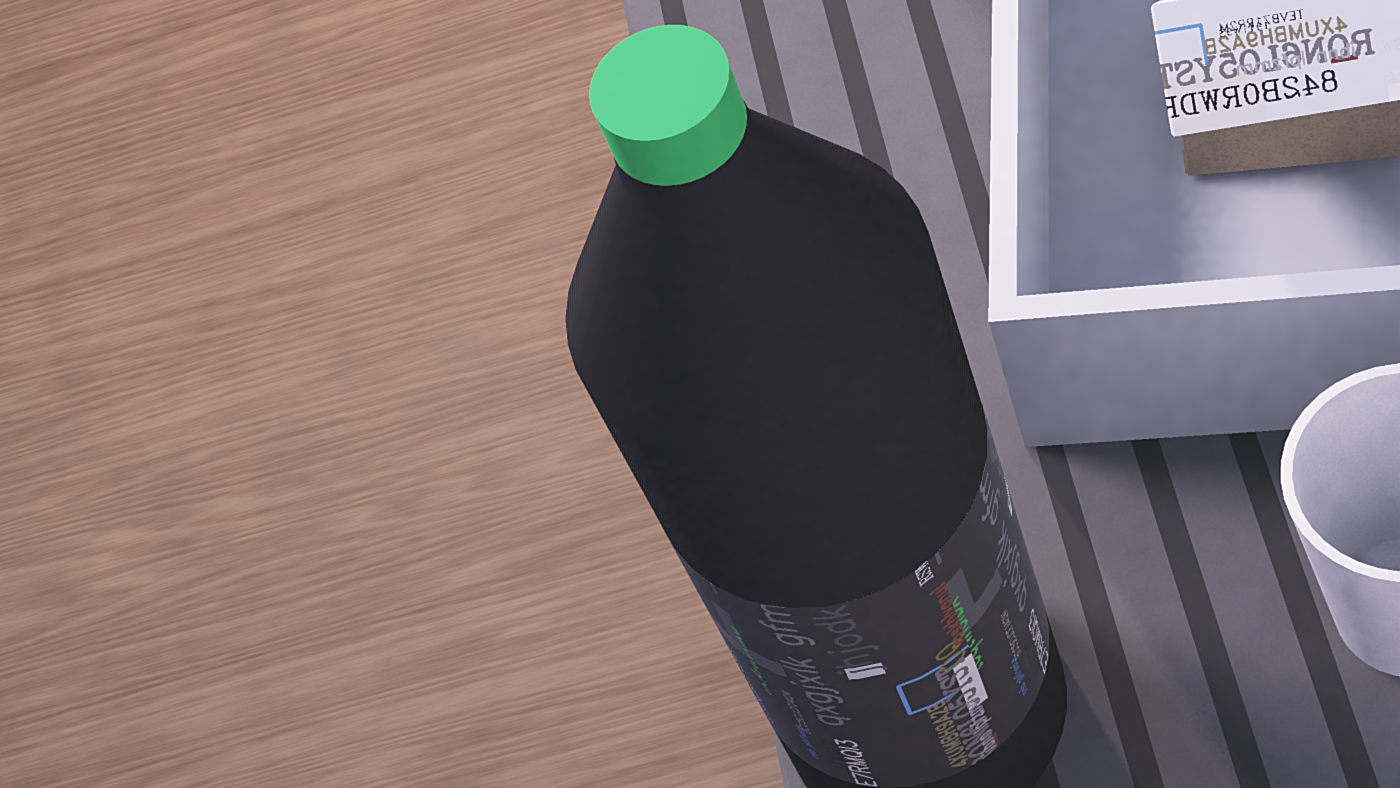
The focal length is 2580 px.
**Question:** I need the depth offset of the surface at (1103, 106) relative to the bottle at (810, 432), please. Measure in mm.
**Answer:** About 313mm

**Question:** How far into the scene is the surface at (1291, 224), counting from the camera (mm)?
**Answer:** About 842mm

**Question:** Out of the surface at (477, 64) and the surface at (727, 83), which is closer in?
**Answer:** The surface at (727, 83)

**Question:** does the surface at (899, 165) sit closer to the lens than the surface at (1054, 735) does
**Answer:** No

